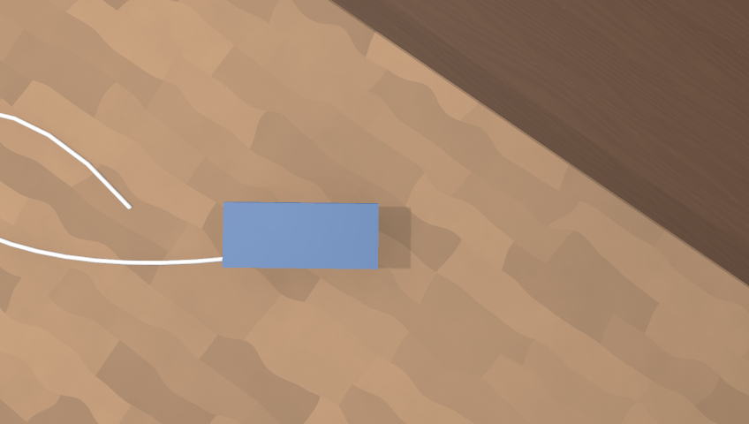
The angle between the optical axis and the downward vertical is 2°.
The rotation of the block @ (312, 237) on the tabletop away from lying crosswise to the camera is 1°.
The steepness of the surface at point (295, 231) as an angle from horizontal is 0°.
